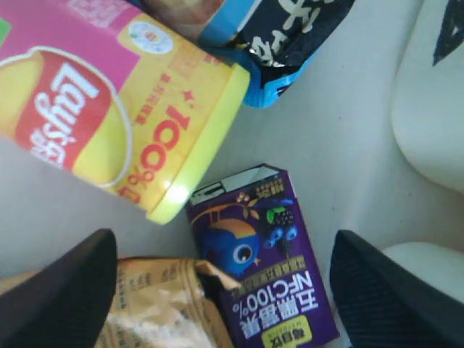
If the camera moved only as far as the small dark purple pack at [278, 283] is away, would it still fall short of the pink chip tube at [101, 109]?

No

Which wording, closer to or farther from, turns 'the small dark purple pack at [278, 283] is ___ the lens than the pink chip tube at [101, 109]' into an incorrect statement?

Closer to

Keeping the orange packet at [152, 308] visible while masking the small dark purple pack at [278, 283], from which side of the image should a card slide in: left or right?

Right

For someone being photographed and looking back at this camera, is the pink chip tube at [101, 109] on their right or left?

Right

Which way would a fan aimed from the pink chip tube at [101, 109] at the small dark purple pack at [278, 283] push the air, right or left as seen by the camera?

Right

